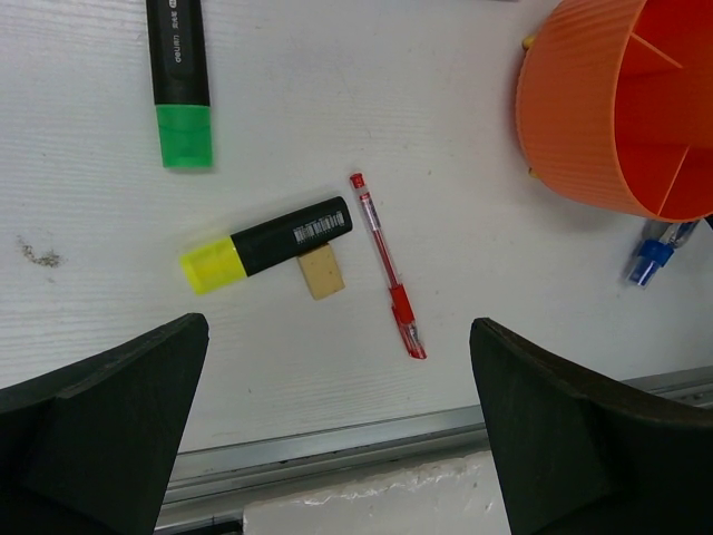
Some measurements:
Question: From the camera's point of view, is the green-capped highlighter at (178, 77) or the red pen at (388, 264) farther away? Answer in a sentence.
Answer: Of the red pen at (388, 264) and the green-capped highlighter at (178, 77), the one with the larger depth is the red pen.

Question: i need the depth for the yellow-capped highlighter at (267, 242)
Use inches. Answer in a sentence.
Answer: Relative to the camera, the yellow-capped highlighter at (267, 242) sits at a depth of 10.1 inches.

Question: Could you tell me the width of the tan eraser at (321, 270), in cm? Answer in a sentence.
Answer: From the image, the width of the tan eraser at (321, 270) is estimated at 2.3 centimeters.

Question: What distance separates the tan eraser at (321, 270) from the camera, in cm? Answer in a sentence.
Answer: The camera is separated from the tan eraser at (321, 270) by 27.7 centimeters.

